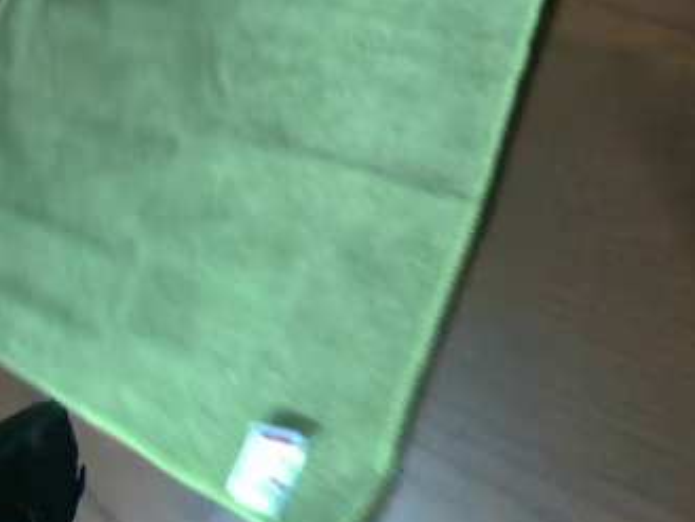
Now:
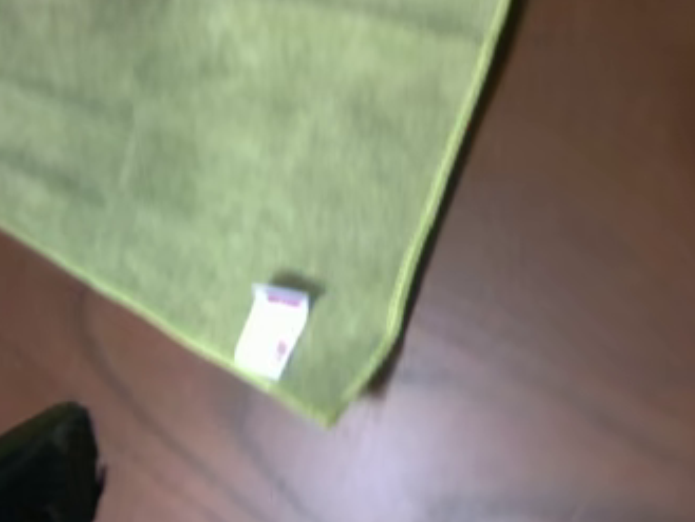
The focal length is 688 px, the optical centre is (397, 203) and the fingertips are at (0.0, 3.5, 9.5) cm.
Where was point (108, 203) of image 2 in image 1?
[104, 336]
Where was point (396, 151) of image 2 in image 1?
[389, 296]
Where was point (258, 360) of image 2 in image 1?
[250, 496]
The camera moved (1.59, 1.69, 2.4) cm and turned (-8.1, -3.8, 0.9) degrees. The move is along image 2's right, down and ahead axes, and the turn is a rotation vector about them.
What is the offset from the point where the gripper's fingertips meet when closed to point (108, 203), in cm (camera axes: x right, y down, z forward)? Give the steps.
Match in image 1: (104, 336)
Lens distortion: small
With the camera's turn undone = (104, 336) rotated by (8.1, 3.8, -0.9) degrees = (162, 239)
Shift in x = 162 − 108 = 54 px
Pixels from centre = 162 − 397 = -235 px
Depth = (focal length × move right − pixels from centre × move ahead) / shift = (688 × 1.59 − (-235) × 2.4) / 54 = (1093.92 − (-564)) / 54 = 1657.92 / 54 = 30.7 cm
Right of the camera = (x − centre x) × depth / focal length = (108 − 397) × 30.7 / 688 = -12.9 cm
Down from the camera = (y − centre y) × depth / focal length = (203 − 203) × 30.7 / 688 = 0.0 cm
Offset = (right, down, depth) − fingertips = (-12.9, 0.0, 30.7) − (0.0, 3.5, 9.5) = (-12.9, -3.5, 21.2) cm
Would the fingertips close on that exact spot? no
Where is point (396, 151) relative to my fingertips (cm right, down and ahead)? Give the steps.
Match in image 1: (389, 296)
Lens distortion: small
With the camera's turn undone = (389, 296) rotated by (8.1, 3.8, -0.9) degrees = (435, 198)
Shift in y = 198 − 151 = 47 px
Pixels from centre = 198 − 203 = -5 px
Depth = (focal length × move down − pixels from centre × move ahead) / shift = (688 × 1.69 − (-5) × 2.4) / 47 = (1162.72 − (-12)) / 47 = 1174.72 / 47 = 25.0 cm
Right of the camera = (x − centre x) × depth / focal length = (396 − 397) × 25.0 / 688 = 0.0 cm
Down from the camera = (y − centre y) × depth / focal length = (151 − 203) × 25.0 / 688 = -1.9 cm
Offset = (right, down, depth) − fingertips = (0.0, -1.9, 25.0) − (0.0, 3.5, 9.5) = (0.0, -5.4, 15.5) cm
Would the fingertips close on that exact spot? no
